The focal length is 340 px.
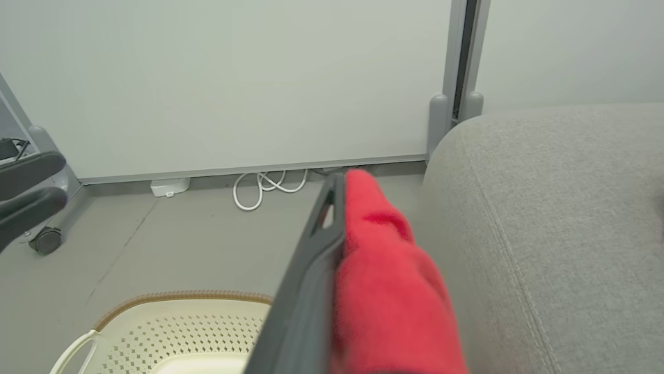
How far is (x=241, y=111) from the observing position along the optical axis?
0.782 m

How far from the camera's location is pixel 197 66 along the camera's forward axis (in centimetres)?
71.3

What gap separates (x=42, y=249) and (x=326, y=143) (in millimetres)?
709

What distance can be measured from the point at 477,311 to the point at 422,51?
0.551 m

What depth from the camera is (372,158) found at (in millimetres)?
864

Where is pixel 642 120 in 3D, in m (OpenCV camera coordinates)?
(0.383, -0.081, 0.386)

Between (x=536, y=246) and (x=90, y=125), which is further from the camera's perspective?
(x=90, y=125)

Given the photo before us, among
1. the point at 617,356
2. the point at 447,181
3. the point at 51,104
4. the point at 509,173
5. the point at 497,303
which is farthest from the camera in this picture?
the point at 51,104

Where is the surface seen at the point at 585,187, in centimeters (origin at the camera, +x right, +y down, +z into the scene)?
(24.4, 0.0, 31.2)

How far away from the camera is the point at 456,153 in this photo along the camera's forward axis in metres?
0.437

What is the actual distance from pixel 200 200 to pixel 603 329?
88.3 centimetres

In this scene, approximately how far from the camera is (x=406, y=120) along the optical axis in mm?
792

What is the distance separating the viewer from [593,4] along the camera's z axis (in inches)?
23.68

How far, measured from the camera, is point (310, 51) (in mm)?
688

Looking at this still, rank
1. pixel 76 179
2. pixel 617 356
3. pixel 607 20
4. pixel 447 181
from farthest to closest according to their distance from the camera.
1. pixel 76 179
2. pixel 607 20
3. pixel 447 181
4. pixel 617 356

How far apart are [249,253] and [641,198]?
0.684m

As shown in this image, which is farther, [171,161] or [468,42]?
[171,161]

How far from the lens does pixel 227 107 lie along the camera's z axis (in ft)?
2.544

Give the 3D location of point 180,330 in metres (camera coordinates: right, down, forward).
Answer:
(-0.238, 0.225, 0.556)

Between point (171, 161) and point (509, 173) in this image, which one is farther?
point (171, 161)

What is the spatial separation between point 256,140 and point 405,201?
1.300 feet

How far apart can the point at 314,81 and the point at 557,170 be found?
0.523m

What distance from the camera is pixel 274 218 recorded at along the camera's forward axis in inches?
33.34
